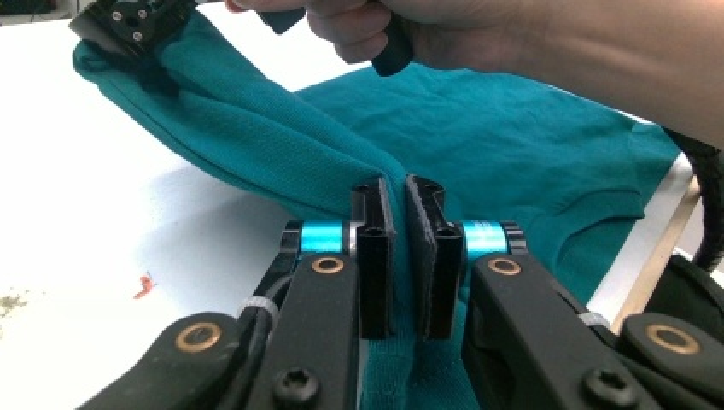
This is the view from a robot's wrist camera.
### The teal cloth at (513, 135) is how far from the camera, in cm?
25.7 centimeters

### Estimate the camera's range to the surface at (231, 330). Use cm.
5.8 centimeters

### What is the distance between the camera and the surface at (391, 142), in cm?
23.9 centimeters

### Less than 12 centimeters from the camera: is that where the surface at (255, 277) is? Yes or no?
no

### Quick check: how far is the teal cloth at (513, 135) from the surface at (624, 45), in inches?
3.6 inches

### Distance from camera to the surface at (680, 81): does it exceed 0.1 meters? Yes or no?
yes

